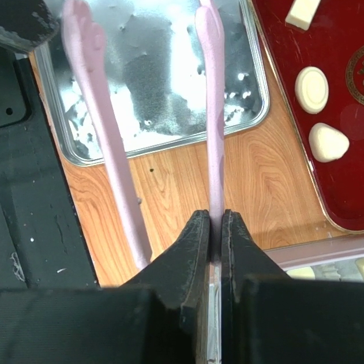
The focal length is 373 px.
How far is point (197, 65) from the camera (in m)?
0.320
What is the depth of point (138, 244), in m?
0.141
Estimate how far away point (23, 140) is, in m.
0.329
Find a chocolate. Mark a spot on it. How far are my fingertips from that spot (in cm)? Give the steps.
Where the fingertips would meet: at (212, 218), depth: about 14.9 cm
Chocolate: at (311, 89), depth: about 30.4 cm
Ahead = object depth - fingertip depth = 30.4 - 14.9 = 15.5 cm
Right of the fingertips: about 8.1 cm
Down from the fingertips: about -8.7 cm
Distance = sqrt(ahead^2 + right^2 + down^2) = sqrt(15.5^2 + 8.1^2 + (-8.7)^2) = 19.5 cm
